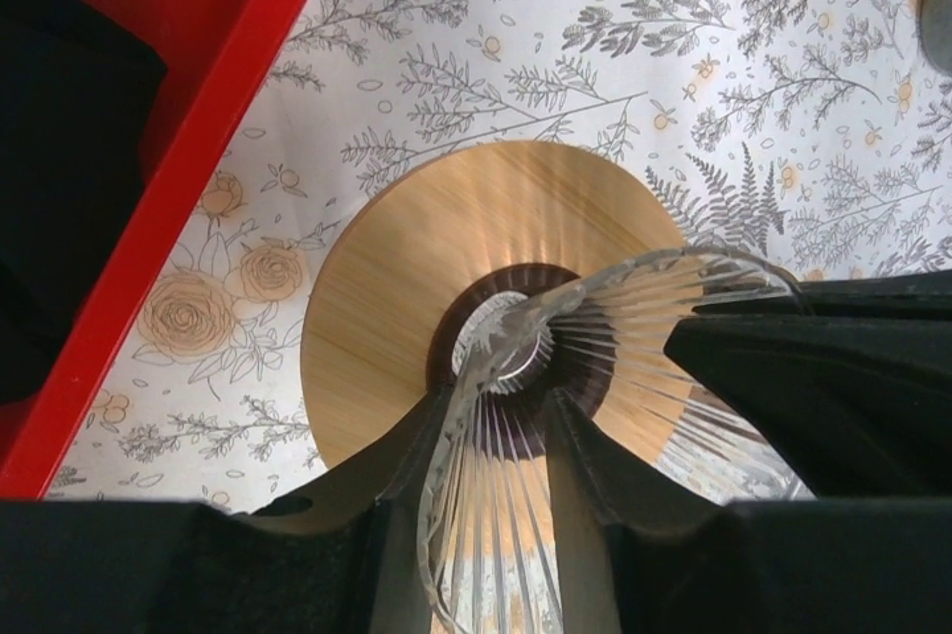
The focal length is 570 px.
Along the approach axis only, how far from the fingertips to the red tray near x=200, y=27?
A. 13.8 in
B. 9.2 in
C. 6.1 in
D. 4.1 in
C
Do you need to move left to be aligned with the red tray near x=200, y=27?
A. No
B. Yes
B
